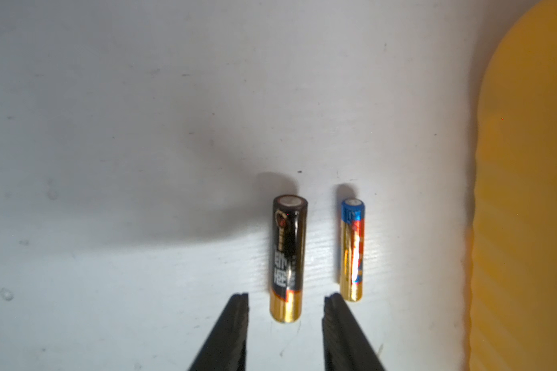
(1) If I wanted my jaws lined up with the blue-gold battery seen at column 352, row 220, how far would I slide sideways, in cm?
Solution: Right: 2.6 cm.
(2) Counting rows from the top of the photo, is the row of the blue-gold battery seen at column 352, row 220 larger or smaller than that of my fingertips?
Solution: Smaller.
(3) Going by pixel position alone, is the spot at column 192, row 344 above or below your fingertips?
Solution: Below.
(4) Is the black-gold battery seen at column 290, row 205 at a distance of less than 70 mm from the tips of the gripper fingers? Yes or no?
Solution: Yes.
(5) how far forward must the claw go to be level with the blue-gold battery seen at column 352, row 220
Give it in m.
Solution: Around 0.025 m.
